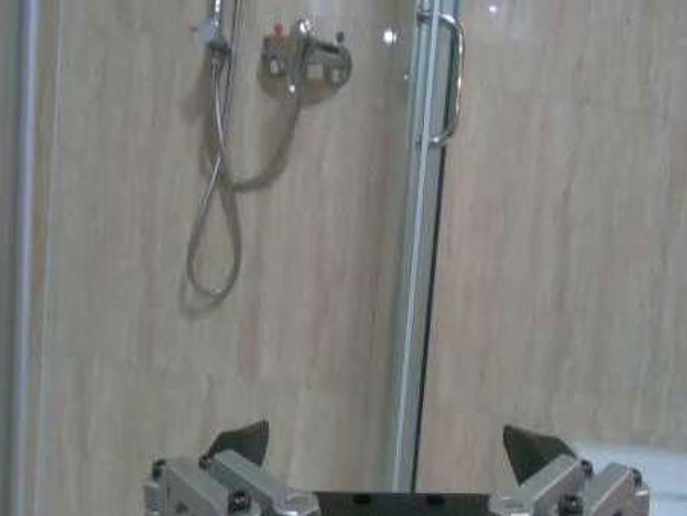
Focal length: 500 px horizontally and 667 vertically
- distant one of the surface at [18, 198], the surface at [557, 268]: The surface at [557, 268]
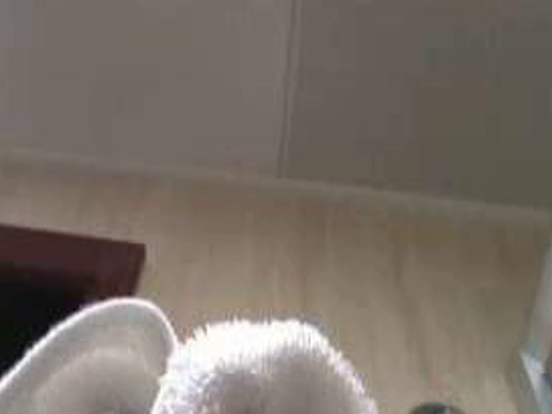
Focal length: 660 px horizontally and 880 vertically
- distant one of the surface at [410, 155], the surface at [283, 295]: The surface at [410, 155]
